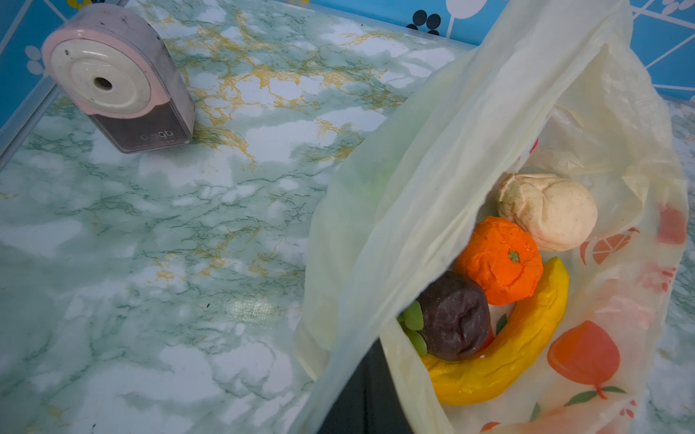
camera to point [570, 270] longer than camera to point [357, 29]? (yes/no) no
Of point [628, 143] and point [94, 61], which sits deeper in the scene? point [628, 143]
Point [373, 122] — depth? 27.8 cm
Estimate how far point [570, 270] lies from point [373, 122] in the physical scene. 23.0 cm
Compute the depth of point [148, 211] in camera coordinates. 21.2 cm
